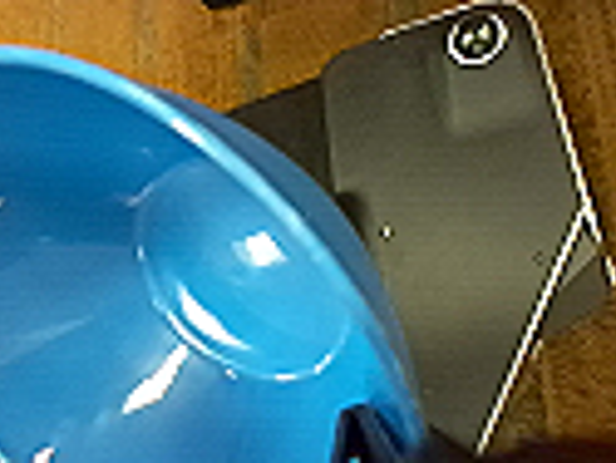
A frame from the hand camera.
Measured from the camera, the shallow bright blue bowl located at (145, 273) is 7.8 inches away.
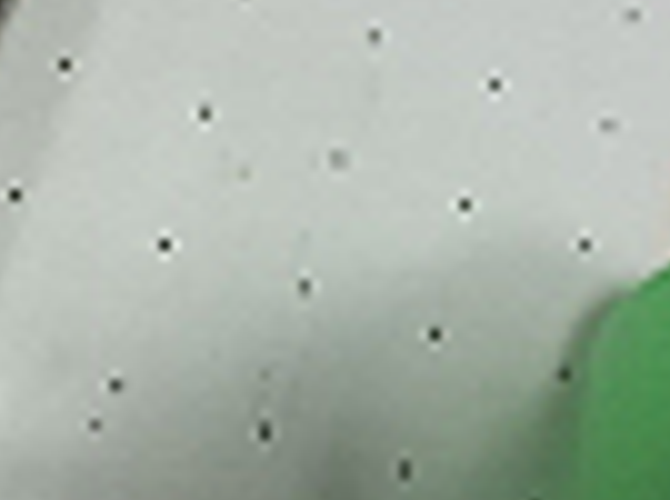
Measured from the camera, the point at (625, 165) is 7.7 inches away.
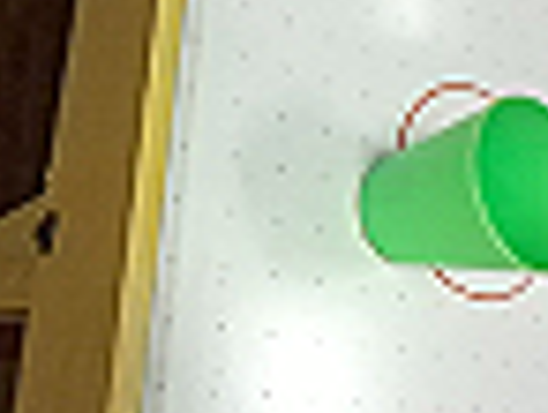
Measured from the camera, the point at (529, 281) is 16.5 inches away.
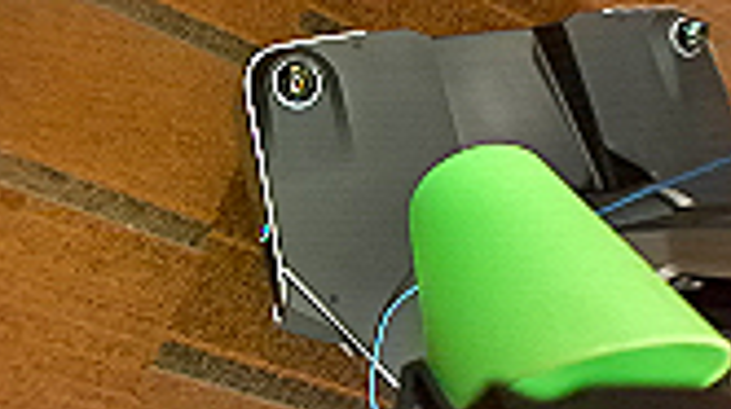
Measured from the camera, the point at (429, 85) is 18.4 inches away.
